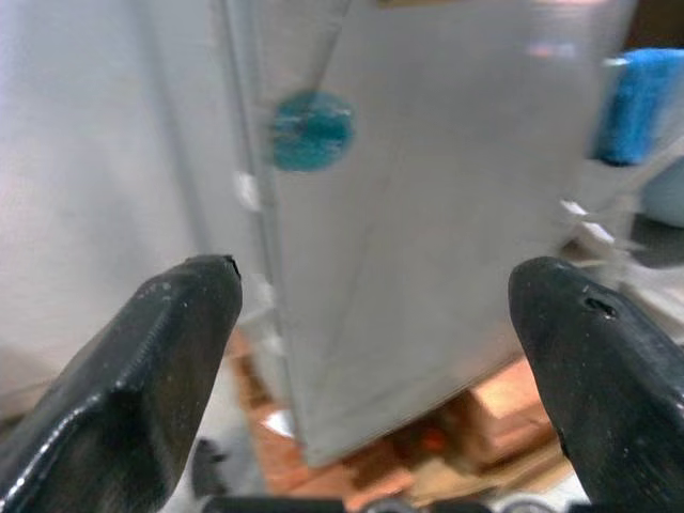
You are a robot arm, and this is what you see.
the surface at x=413, y=451 depth from viewpoint = 34.3 inches.
camera depth of the surface at x=260, y=72 = 12.6 inches.
line length the surface at x=164, y=310 to the surface at x=259, y=437 = 31.0 inches.
